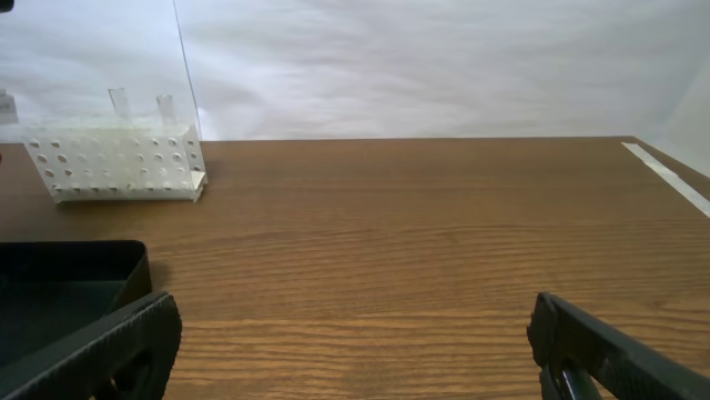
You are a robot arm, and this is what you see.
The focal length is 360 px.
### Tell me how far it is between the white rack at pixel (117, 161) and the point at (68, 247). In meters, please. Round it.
0.14 meters

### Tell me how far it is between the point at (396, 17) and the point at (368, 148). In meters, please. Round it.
0.20 meters

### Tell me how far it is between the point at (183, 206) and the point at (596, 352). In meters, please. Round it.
0.46 meters

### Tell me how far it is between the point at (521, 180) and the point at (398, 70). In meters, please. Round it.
0.25 meters

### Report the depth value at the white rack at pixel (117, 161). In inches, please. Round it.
17 inches

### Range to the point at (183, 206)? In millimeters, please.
444 millimeters

